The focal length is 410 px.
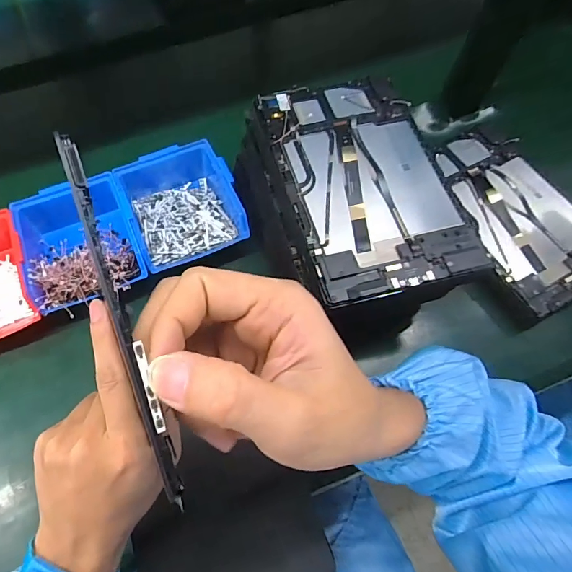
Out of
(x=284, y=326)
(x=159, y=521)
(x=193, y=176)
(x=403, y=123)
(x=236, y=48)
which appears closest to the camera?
(x=284, y=326)

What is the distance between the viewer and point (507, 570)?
0.28m

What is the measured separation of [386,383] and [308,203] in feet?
0.62

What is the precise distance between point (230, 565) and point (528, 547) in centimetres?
21.6

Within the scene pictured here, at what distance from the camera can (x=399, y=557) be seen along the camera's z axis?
53.4cm

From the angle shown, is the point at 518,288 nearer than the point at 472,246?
No

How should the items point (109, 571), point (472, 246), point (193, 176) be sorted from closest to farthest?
1. point (109, 571)
2. point (472, 246)
3. point (193, 176)

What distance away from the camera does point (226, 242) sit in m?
0.48

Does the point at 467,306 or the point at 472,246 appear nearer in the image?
the point at 472,246

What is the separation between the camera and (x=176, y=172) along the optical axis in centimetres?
52.2

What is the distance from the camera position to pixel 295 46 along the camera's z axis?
2.995 feet

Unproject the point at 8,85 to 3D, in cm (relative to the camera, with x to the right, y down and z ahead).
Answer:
(-49.8, -35.8, 67.7)

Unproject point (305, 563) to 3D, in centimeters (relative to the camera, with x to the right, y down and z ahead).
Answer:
(1.3, 22.8, 33.9)

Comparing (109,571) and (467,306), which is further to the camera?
(467,306)

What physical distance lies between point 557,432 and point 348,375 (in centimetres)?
25.0

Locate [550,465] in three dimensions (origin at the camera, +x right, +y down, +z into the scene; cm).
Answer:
(17.5, 12.3, 30.7)

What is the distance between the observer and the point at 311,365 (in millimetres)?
173

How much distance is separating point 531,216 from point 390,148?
0.21m

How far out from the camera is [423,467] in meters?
0.26

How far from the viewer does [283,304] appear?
0.569 ft

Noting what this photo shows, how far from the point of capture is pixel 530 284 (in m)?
0.49

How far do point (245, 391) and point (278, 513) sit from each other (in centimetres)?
26.5

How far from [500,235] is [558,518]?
317 mm
